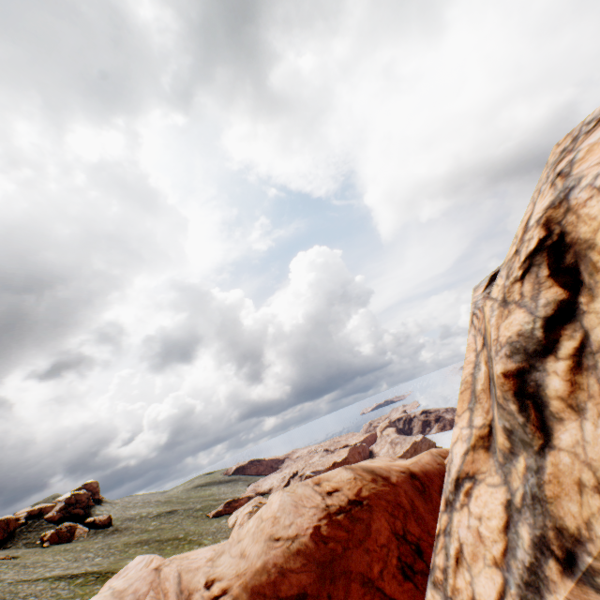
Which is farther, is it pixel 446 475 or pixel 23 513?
pixel 23 513

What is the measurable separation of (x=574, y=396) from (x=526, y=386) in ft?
2.21

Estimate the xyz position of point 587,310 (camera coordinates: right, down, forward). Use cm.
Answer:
(437, 16, 456)

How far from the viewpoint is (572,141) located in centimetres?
622

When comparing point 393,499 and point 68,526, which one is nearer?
point 393,499

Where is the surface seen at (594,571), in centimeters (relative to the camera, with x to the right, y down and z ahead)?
(355, 326, 361)

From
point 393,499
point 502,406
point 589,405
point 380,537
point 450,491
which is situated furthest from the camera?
point 393,499

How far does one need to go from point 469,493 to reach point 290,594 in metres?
7.32

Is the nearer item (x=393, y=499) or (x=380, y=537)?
(x=380, y=537)

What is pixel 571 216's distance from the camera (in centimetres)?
518

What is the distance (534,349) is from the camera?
17.0 feet

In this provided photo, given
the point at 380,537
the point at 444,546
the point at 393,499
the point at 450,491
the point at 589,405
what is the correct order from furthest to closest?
the point at 393,499 > the point at 380,537 > the point at 450,491 > the point at 444,546 > the point at 589,405

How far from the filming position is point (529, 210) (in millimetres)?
6723

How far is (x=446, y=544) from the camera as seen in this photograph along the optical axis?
6129 millimetres

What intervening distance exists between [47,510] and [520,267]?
107m

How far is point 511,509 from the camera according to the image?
5059mm

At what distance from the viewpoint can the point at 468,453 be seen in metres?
6.56

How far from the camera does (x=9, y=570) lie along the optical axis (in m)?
46.8

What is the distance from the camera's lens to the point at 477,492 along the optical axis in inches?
232

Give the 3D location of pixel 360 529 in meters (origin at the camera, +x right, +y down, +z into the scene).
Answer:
(2.13, 8.07, 10.56)

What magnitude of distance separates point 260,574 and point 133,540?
248 ft

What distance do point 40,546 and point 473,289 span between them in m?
94.5

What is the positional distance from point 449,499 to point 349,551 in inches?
226
